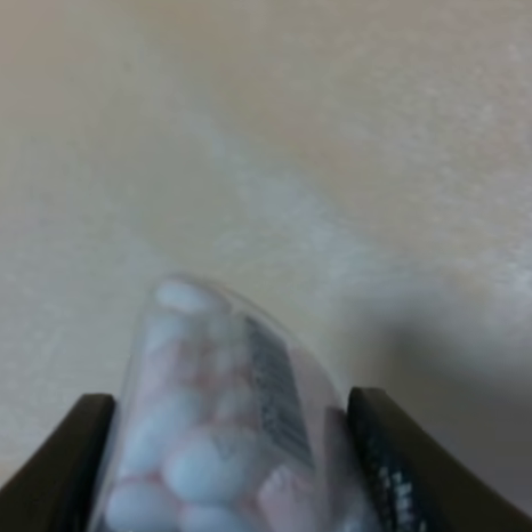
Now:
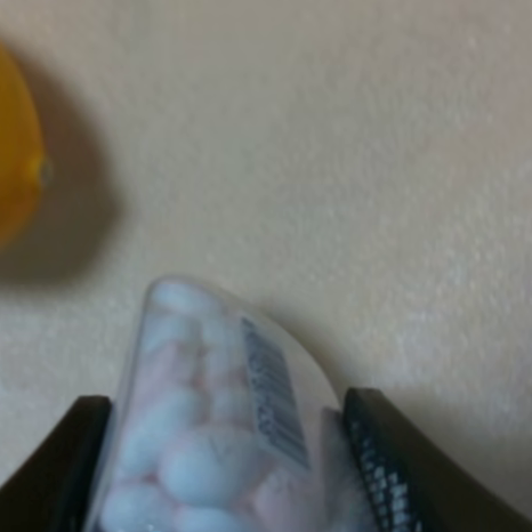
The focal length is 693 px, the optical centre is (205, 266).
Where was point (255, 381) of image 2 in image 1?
moved
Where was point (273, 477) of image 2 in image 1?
moved
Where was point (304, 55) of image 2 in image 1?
out of view
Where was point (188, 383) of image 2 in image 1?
moved
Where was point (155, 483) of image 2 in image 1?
moved
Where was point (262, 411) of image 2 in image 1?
moved
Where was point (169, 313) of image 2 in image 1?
moved
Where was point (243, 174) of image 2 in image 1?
out of view
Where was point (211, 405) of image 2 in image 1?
moved
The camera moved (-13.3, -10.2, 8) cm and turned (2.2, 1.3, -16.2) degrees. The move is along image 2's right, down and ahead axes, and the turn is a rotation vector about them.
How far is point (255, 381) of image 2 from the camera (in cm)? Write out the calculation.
Match in image 1: it moved, so can't triangulate
Depth ≈ 10.0 cm
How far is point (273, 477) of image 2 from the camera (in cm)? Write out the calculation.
Match in image 1: it moved, so can't triangulate
Depth ≈ 8.7 cm
